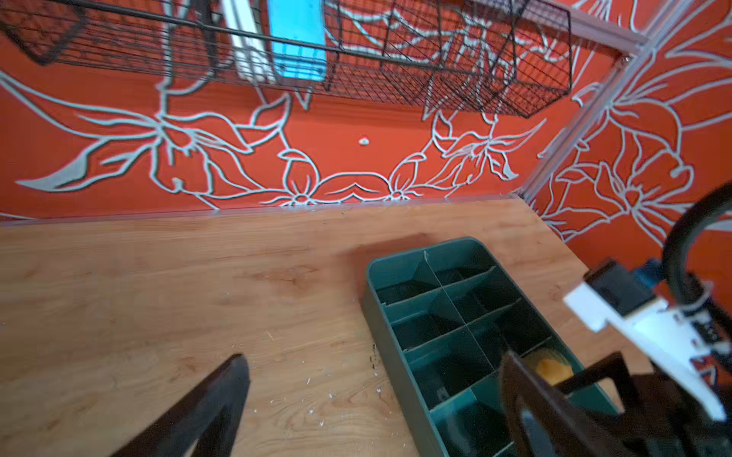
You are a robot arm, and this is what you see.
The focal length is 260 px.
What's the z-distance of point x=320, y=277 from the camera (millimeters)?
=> 436 mm.
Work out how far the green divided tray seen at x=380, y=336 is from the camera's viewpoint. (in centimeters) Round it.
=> 35 cm.
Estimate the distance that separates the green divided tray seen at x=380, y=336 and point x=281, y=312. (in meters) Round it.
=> 0.15 m.
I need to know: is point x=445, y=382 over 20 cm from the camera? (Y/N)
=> Y.
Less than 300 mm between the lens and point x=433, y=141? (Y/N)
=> N.
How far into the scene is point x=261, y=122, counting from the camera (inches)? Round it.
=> 17 in.
